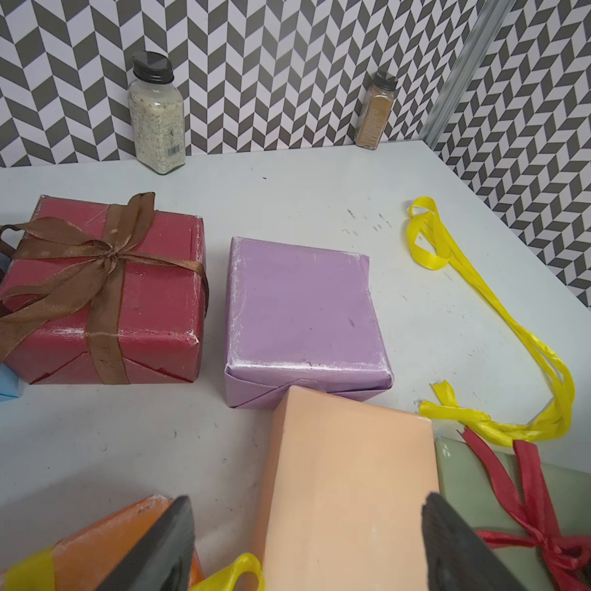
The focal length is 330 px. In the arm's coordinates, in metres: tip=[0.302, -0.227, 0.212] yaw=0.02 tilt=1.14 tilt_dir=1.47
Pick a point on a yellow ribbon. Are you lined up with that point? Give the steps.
Yellow ribbon: pixel (549, 425)
Spot straight below the gripper: (221, 551)
Error right in the image ≈ 0.365 m
Error up in the image ≈ 0.118 m
Image right, in the arm's axes = (cos(yaw), sin(yaw)) = (cos(0.02), sin(0.02)) = (1.000, 0.020)
Image up, in the arm's axes = (-sin(yaw), cos(yaw)) = (-0.020, 1.000)
Move = error right × image right + error up × image up = 0.365 × (1.000, 0.020) + 0.118 × (-0.020, 1.000) = (0.363, 0.125) m
Goal = tip + move = (0.302, -0.227) + (0.363, 0.125) = (0.665, -0.102) m
Distance to move = √(0.363² + 0.125²) = 0.384 m
Lined up (within 0.02 m)? 0.384 ≥ 0.02, so no
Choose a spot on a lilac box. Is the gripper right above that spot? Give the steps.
Lilac box: pixel (303, 331)
Spot straight below the gripper: (221, 551)
Error right in the image ≈ 0.046 m
Error up in the image ≈ 0.137 m
Image right, in the arm's axes = (cos(yaw), sin(yaw)) = (cos(0.02), sin(0.02)) = (1.000, 0.020)
Image up, in the arm's axes = (-sin(yaw), cos(yaw)) = (-0.020, 1.000)
Move = error right × image right + error up × image up = 0.046 × (1.000, 0.020) + 0.137 × (-0.020, 1.000) = (0.043, 0.138) m
Goal = tip + move = (0.302, -0.227) + (0.043, 0.138) = (0.345, -0.089) m
Distance to move = √(0.043² + 0.138²) = 0.145 m
Lined up (within 0.02 m)? 0.145 ≥ 0.02, so no
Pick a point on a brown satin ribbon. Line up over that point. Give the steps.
Brown satin ribbon: pixel (90, 281)
Spot straight below the gripper: (221, 551)
Error right in the image ≈ -0.121 m
Error up in the image ≈ 0.148 m
Image right, in the arm's axes = (cos(yaw), sin(yaw)) = (cos(0.02), sin(0.02)) = (1.000, 0.020)
Image up, in the arm's axes = (-sin(yaw), cos(yaw)) = (-0.020, 1.000)
Move = error right × image right + error up × image up = -0.121 × (1.000, 0.020) + 0.148 × (-0.020, 1.000) = (-0.124, 0.146) m
Goal = tip + move = (0.302, -0.227) + (-0.124, 0.146) = (0.178, -0.081) m
Distance to move = √((-0.124)² + 0.146²) = 0.192 m
Lined up before moving (within 0.02 m)? 0.192 ≥ 0.02, so no
